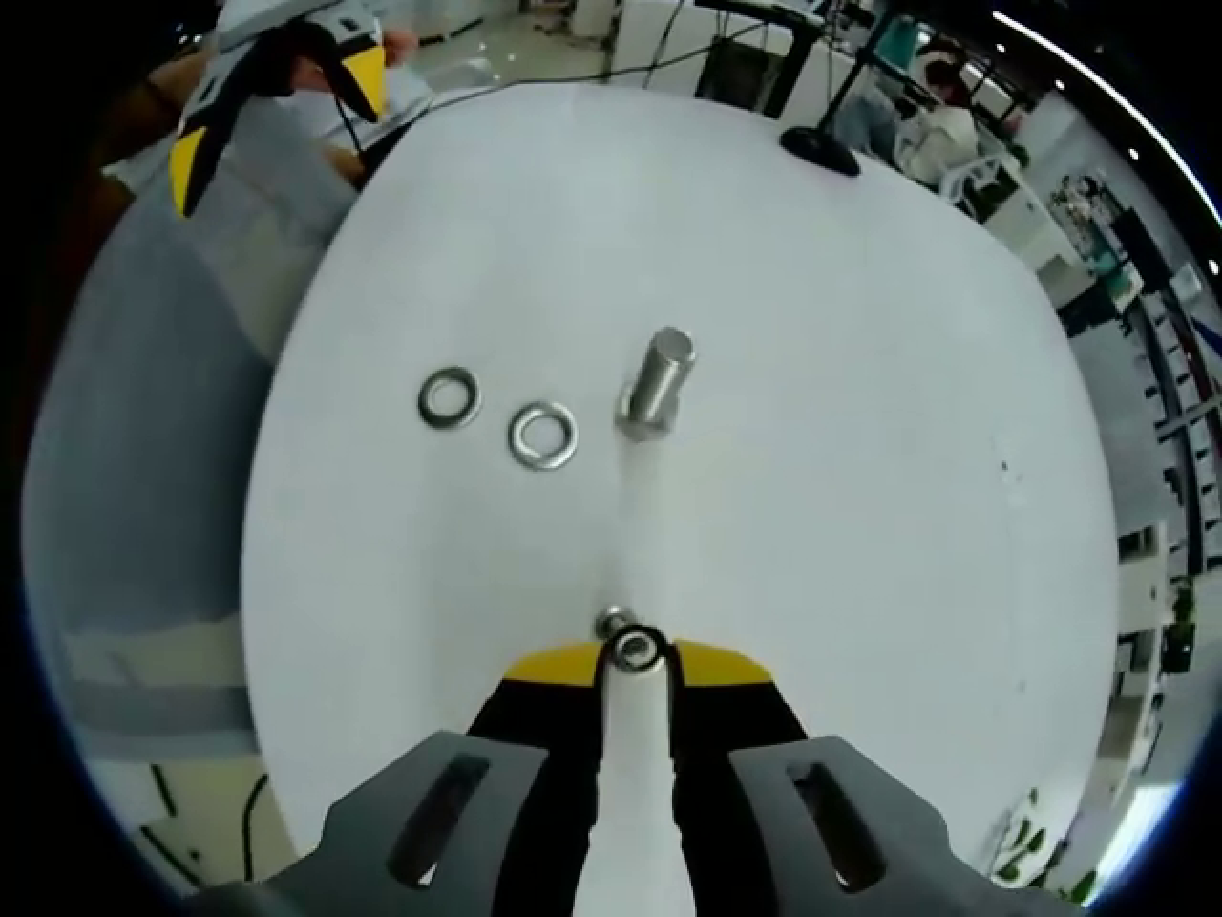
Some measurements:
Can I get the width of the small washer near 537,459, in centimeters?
~3.4 cm

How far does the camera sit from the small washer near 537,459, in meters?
~0.195 m

